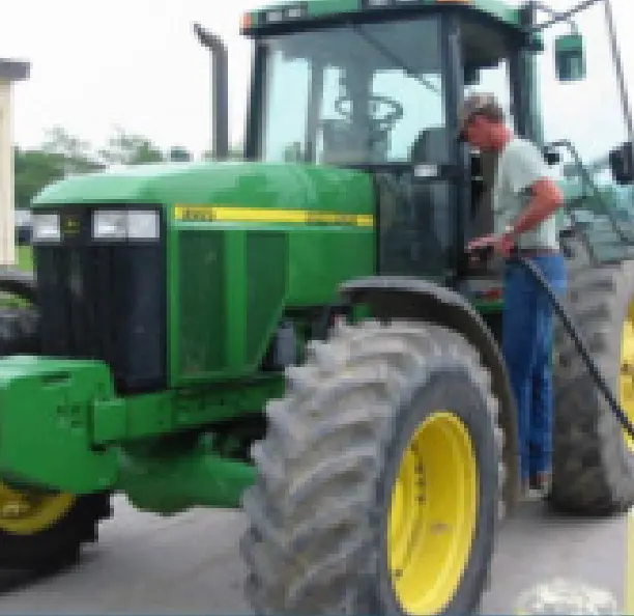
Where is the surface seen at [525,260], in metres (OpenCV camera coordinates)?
(0.95, -0.21, 5.01)

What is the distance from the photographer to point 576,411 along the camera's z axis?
5.73m

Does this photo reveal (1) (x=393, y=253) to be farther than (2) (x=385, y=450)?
Yes

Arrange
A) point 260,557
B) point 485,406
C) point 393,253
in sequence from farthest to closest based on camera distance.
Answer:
point 393,253
point 485,406
point 260,557

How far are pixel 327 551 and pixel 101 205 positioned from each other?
5.73 ft

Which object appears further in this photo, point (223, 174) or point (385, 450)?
point (223, 174)

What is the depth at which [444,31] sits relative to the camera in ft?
17.7

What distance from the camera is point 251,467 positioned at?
4.46m

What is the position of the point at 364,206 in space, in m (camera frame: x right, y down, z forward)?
(0.23, -0.49, 5.37)

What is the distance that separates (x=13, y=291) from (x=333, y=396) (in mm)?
2449

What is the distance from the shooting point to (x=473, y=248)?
194 inches

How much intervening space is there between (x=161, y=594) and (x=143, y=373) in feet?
3.92

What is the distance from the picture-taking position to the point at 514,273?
5105 millimetres

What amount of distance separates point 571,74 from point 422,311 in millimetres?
2142

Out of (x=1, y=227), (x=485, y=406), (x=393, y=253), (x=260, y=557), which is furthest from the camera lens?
(x=1, y=227)

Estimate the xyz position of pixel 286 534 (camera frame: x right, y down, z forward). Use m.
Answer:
(-0.10, 0.74, 3.61)

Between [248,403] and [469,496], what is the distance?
112 cm

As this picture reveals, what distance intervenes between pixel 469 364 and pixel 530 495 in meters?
1.48

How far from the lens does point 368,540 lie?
146 inches

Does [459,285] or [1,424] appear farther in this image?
[459,285]

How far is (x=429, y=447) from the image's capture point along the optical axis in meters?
4.47

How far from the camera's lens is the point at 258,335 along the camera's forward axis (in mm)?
4863

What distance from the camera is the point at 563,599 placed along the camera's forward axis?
328cm
